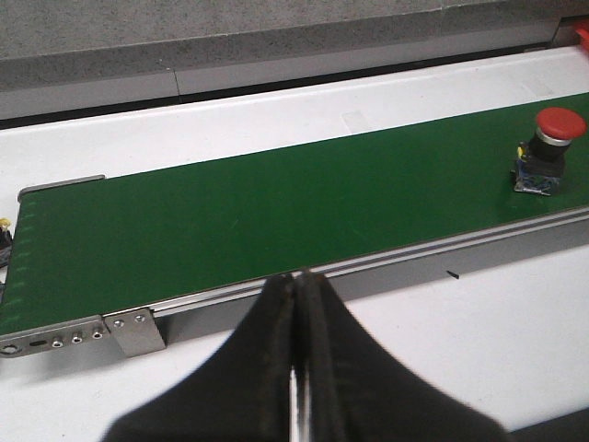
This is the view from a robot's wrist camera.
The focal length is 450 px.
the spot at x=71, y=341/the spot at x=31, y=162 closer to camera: spot at x=71, y=341
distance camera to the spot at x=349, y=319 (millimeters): 92
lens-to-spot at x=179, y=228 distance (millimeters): 395
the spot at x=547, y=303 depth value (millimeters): 418
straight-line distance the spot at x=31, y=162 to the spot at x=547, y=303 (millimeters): 581
